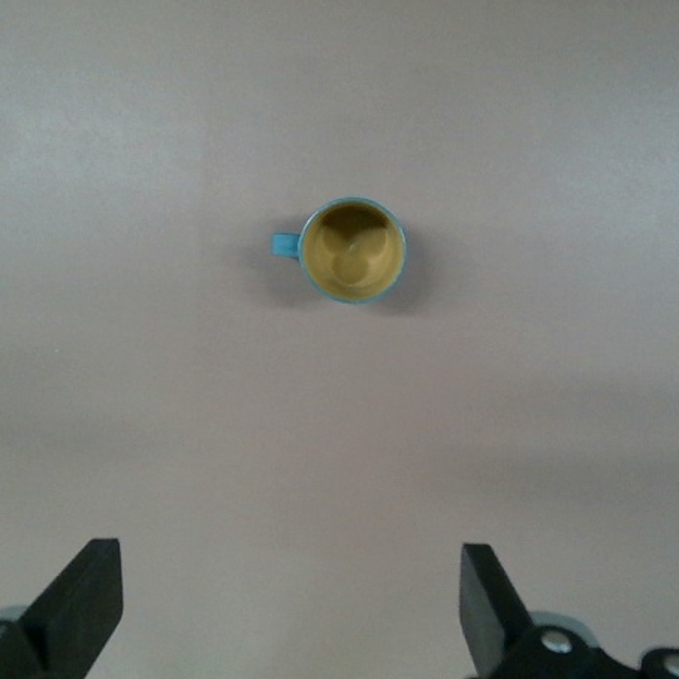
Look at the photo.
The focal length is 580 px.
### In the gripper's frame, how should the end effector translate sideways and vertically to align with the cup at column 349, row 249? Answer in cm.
Move the gripper 2.8 cm right and 10.4 cm up.

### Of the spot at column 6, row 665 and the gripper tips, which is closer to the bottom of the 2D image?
The spot at column 6, row 665 is closer to the bottom edge than the gripper tips.

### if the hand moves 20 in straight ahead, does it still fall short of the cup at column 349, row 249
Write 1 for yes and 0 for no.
0

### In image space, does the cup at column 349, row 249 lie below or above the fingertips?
In the 2D image, the cup at column 349, row 249 is above the fingertips.

